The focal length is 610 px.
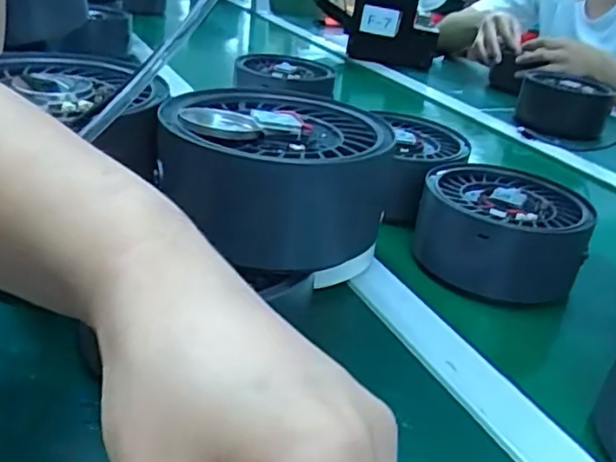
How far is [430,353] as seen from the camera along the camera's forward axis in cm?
40.7

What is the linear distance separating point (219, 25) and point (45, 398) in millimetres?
1239

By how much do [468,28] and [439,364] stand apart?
1129mm

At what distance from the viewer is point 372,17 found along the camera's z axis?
1.31 metres

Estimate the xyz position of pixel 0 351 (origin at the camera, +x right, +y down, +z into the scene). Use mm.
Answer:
(-185, 72, 367)

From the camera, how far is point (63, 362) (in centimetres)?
35.7

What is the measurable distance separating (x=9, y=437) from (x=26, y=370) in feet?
0.16

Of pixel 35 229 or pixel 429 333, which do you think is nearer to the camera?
pixel 35 229

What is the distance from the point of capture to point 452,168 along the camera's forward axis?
569mm

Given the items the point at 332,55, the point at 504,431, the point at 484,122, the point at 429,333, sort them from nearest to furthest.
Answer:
the point at 504,431 < the point at 429,333 < the point at 484,122 < the point at 332,55

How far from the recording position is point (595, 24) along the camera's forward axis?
1378 mm

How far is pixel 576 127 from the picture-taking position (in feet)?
3.32

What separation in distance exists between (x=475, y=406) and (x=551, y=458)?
0.05m

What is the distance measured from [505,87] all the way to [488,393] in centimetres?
98.7

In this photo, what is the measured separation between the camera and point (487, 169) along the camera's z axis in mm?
573

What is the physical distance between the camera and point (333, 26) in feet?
5.50

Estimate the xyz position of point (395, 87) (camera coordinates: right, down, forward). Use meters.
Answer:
(0.173, -0.284, 1.206)

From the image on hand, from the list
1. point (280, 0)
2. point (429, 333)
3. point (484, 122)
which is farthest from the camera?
point (280, 0)

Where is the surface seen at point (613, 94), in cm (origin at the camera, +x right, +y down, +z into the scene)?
(46.6, -20.9, 93.1)

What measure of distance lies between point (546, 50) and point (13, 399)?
1.11 m

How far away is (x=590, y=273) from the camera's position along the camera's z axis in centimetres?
68.8

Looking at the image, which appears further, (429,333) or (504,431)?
(429,333)
